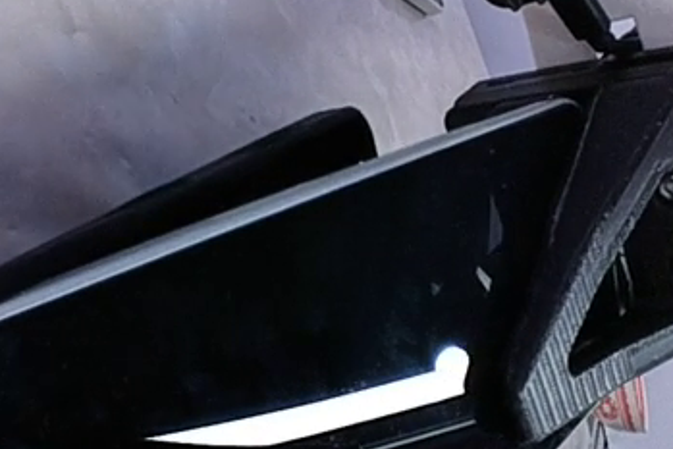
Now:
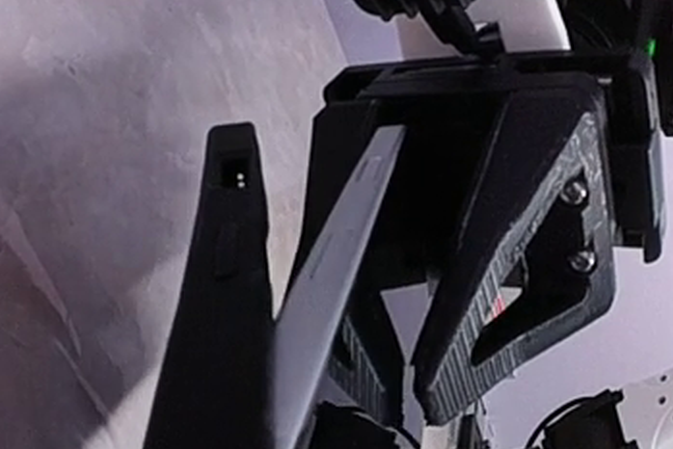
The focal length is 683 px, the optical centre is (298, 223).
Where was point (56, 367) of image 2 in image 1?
hidden
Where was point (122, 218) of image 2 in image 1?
hidden
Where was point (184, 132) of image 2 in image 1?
hidden
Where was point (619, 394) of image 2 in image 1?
out of view
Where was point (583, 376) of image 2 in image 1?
out of view
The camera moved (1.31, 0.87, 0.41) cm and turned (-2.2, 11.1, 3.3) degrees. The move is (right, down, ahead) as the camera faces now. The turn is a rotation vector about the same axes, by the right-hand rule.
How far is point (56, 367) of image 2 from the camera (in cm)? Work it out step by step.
In image 1: hidden, so can't triangulate
Depth ≈ 15.5 cm
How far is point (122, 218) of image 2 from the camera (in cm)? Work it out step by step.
In image 1: hidden, so can't triangulate
Depth ≈ 20.3 cm
